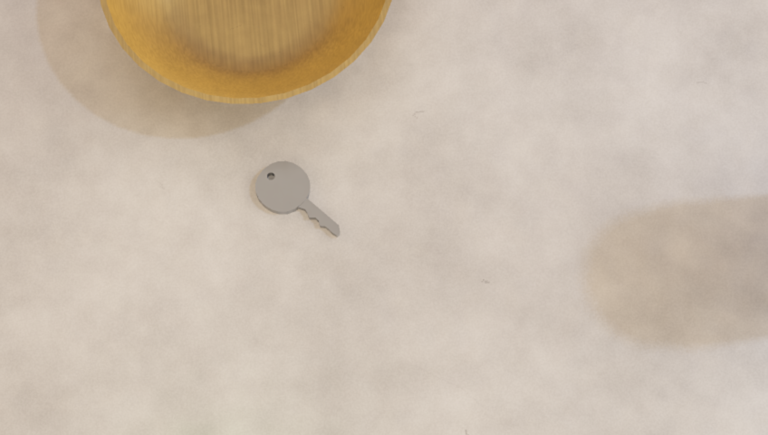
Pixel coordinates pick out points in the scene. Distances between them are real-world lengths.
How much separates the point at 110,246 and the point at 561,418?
0.233 meters

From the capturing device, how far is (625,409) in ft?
3.339

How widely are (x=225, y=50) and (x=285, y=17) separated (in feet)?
0.114

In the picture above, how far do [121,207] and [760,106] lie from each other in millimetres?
319

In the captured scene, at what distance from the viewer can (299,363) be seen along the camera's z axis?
3.368 feet

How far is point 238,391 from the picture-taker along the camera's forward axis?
1.022m

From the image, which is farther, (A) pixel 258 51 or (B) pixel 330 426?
(A) pixel 258 51

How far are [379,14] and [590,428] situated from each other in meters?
0.224

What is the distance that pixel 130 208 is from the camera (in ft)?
3.465

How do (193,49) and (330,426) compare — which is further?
(193,49)

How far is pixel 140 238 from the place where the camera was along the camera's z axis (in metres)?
1.050

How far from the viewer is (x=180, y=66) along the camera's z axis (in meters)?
1.068

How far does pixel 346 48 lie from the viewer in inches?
41.84

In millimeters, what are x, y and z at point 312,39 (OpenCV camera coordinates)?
(-36, -89, 1085)

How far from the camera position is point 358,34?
1063mm

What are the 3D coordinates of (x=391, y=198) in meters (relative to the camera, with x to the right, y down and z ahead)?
(0.004, -0.009, 1.057)

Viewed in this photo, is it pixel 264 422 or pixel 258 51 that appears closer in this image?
pixel 264 422
